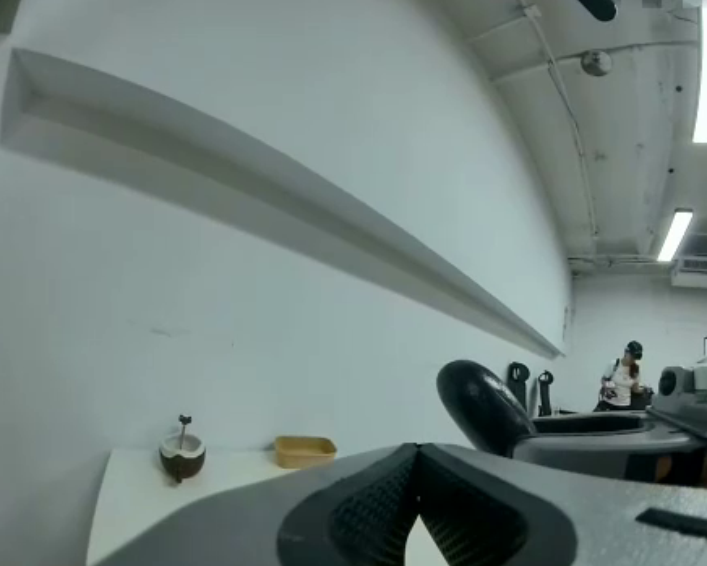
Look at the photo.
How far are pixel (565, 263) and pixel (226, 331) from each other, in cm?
It's about 399 cm.

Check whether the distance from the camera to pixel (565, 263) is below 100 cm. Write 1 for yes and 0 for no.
0

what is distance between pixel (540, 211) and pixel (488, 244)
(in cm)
142 cm

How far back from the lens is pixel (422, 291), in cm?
Pixel (422, 291) sits about 103 cm away.

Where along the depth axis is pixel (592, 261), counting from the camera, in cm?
It's 272 cm away.

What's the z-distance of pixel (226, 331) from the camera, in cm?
60 cm.

